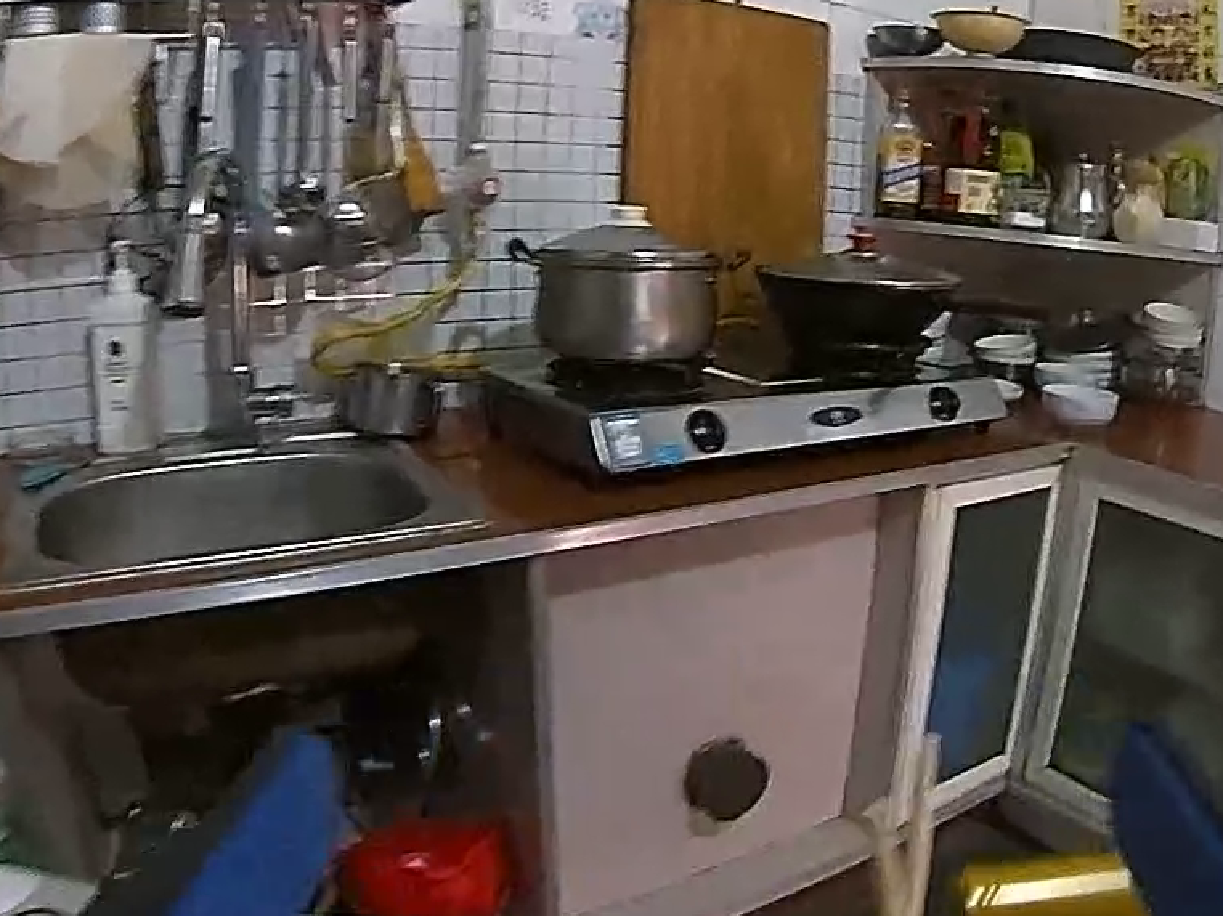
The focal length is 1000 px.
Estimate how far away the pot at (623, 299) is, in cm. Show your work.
Real span ~ 22.6 cm
Edge pixels: (538, 285), (716, 285)
Span in pixels = 716 - 538 = 178 px
Depth = focal length * real span / span in pixels = 1000 * 22.6 / 178 = 127.0 cm
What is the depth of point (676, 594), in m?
1.17
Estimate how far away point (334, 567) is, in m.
0.86
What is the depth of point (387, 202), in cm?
129.0
